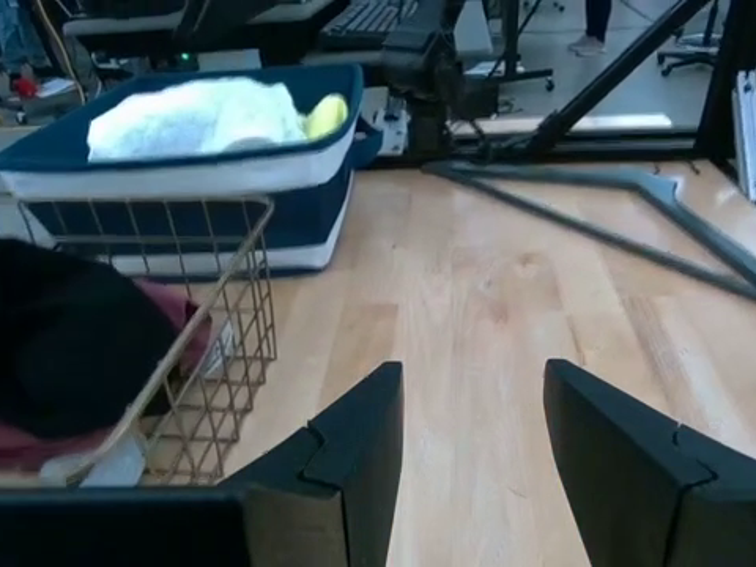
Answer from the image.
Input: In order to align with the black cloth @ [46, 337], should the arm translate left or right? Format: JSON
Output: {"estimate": "left"}
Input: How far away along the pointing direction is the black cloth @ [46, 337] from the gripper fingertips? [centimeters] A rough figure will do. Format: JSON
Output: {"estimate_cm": 15}
